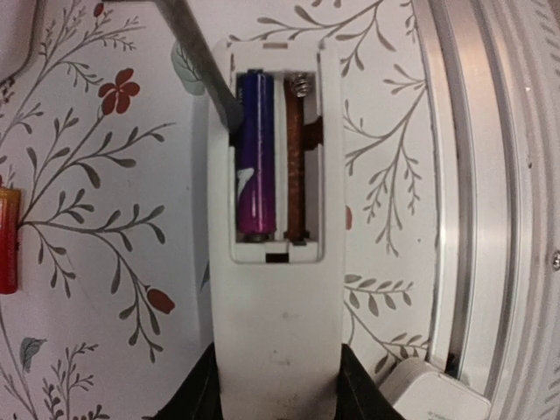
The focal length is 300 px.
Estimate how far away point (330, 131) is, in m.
0.074
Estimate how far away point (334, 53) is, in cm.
7.4
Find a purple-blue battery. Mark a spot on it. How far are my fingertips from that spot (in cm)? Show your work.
Where the fingertips would meet: pixel (278, 357), depth: about 9.4 cm
Purple-blue battery: pixel (255, 85), depth: about 7.3 cm
Forward = object depth - fingertip depth = 7.3 - 9.4 = -2.1 cm
Right of the fingertips: about -0.6 cm
Down from the fingertips: about -8.3 cm
Distance = sqrt(forward^2 + right^2 + down^2) = sqrt((-2.1)^2 + (-0.6)^2 + (-8.3)^2) = 8.6 cm
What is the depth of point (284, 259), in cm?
7.5
